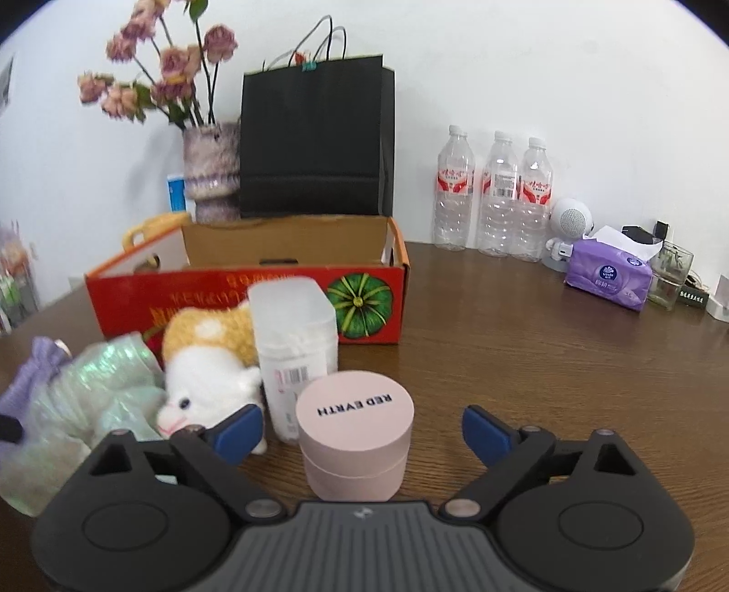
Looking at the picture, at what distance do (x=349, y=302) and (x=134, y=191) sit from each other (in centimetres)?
85.2

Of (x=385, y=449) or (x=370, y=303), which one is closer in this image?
(x=385, y=449)

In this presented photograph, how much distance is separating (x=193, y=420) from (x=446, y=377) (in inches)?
7.27

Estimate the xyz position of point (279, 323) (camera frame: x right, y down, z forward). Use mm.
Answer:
(-42, -3, 162)

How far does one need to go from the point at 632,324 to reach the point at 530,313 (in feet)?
0.536

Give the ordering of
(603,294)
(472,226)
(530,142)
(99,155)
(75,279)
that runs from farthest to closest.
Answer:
(75,279)
(99,155)
(472,226)
(530,142)
(603,294)

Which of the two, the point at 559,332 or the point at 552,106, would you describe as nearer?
the point at 559,332

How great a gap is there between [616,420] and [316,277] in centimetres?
26.7

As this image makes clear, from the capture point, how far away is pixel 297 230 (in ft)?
1.524

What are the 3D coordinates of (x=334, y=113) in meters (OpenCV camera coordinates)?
(-0.045, -0.327, 0.437)

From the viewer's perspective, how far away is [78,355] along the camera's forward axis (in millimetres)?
263

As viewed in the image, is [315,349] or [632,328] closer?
[315,349]

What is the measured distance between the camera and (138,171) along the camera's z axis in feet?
2.273

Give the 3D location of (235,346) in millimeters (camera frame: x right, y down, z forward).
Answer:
(-83, 11, 209)

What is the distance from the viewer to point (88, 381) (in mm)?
148

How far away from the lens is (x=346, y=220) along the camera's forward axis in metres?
0.459

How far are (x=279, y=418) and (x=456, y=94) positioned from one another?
23.46 inches

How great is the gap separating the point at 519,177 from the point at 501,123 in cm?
11.0

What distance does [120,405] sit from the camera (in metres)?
0.147

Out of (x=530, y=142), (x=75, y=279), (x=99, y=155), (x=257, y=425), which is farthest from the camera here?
(x=75, y=279)

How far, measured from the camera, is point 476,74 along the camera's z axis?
0.454m

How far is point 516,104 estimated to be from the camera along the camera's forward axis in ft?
1.517

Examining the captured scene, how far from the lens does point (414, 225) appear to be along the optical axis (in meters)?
0.622
